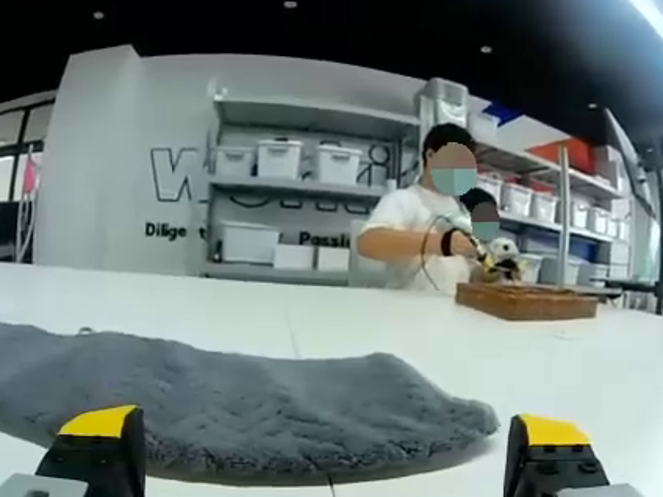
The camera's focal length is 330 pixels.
<question>How far does the camera sit from the towel at column 188, row 400 in cm? Round it.</question>
<answer>~19 cm</answer>
<question>Measure the straight-line distance from the towel at column 188, row 400 to the spot at column 182, row 452. (in cm) Round it.</question>
<answer>~6 cm</answer>
<question>Check: the spot at column 182, row 452 nearer than 10 cm to camera?</question>
<answer>No</answer>
